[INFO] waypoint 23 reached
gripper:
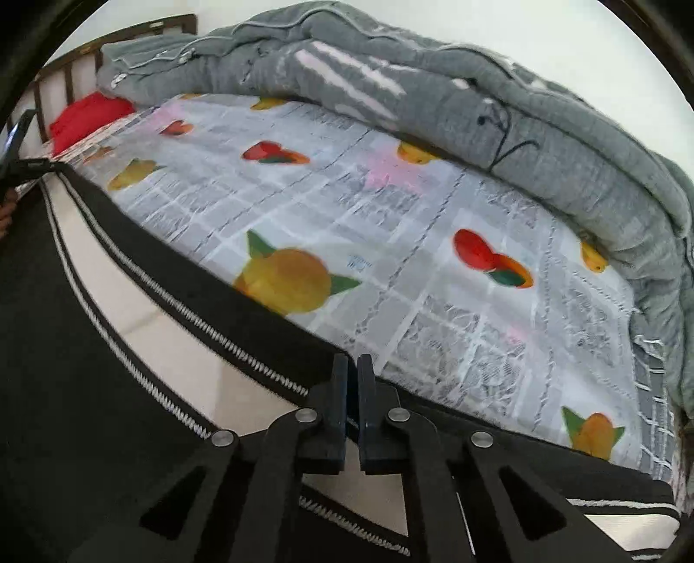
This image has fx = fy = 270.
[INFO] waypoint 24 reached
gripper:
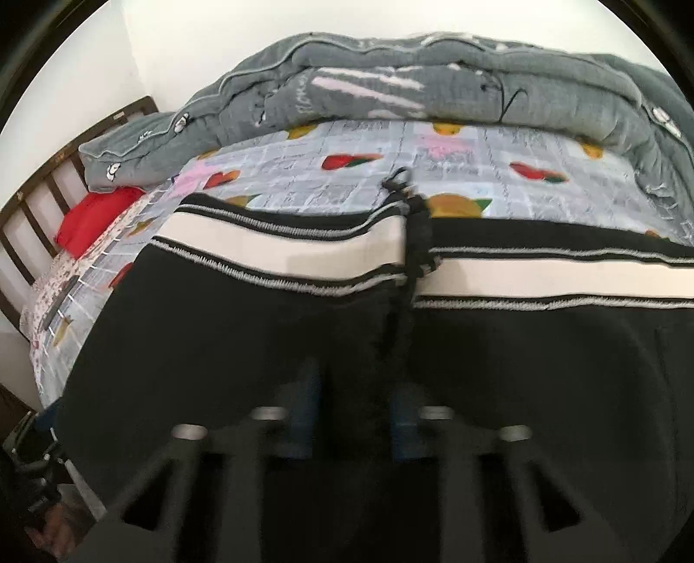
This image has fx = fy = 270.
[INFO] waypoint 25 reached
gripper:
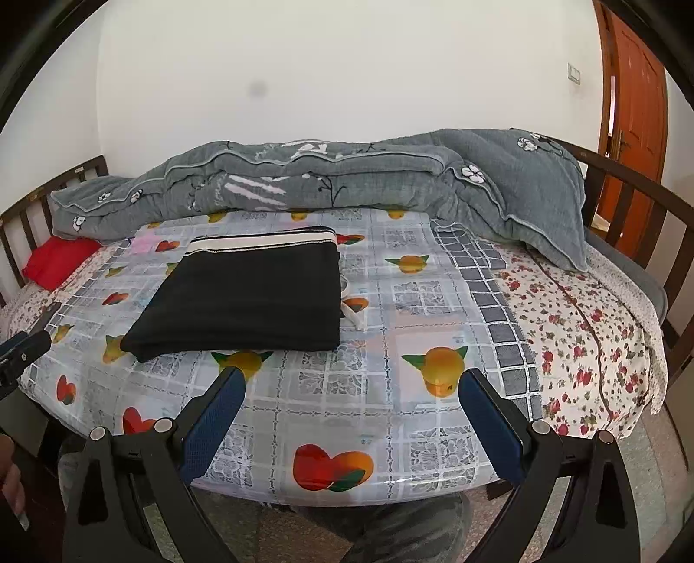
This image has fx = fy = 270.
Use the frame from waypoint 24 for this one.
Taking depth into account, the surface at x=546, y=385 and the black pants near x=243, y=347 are 15.3 centimeters apart.
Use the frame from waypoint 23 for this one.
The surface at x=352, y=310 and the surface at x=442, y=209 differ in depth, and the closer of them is the surface at x=352, y=310.
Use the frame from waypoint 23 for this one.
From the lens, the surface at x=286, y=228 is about 18.6 centimeters away.
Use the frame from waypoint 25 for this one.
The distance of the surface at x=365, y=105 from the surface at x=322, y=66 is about 21.9 centimeters.
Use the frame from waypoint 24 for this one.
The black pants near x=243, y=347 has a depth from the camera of 13.1 centimeters.
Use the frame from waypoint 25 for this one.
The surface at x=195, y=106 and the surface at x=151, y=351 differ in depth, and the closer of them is the surface at x=151, y=351.
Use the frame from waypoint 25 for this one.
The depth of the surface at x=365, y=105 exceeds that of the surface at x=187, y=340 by 45.5 centimeters.
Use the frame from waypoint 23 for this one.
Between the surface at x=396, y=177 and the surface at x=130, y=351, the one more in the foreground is the surface at x=130, y=351.
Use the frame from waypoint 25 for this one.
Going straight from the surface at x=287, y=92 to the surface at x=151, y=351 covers 90.3 centimeters.
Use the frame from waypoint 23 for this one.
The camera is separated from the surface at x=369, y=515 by 7.9 centimeters.
